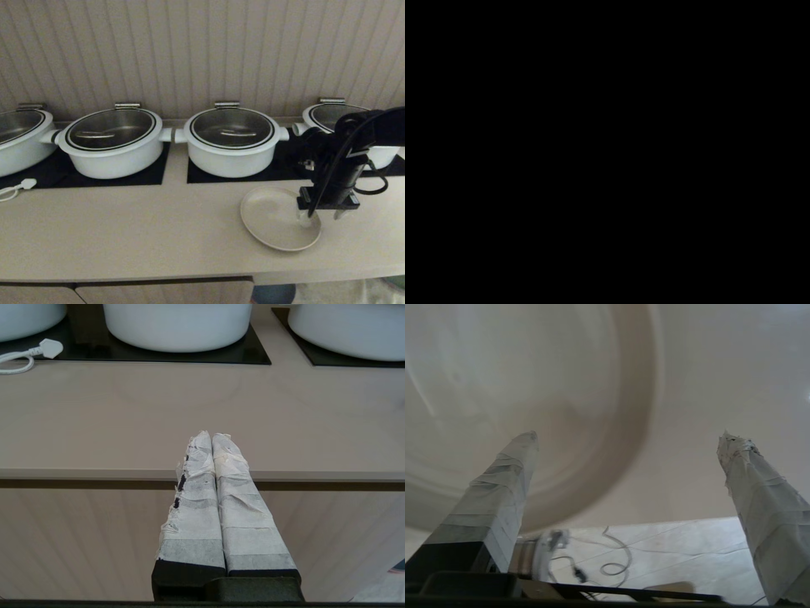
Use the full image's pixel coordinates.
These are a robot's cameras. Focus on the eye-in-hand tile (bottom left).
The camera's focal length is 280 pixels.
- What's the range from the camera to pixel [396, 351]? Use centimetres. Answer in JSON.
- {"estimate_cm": 53.2}
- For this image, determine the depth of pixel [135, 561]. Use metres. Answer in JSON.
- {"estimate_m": 0.470}
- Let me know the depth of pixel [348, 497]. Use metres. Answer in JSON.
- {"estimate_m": 0.371}
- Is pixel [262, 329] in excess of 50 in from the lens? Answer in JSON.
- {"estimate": false}
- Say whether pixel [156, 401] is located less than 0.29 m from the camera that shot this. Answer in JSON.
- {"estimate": false}
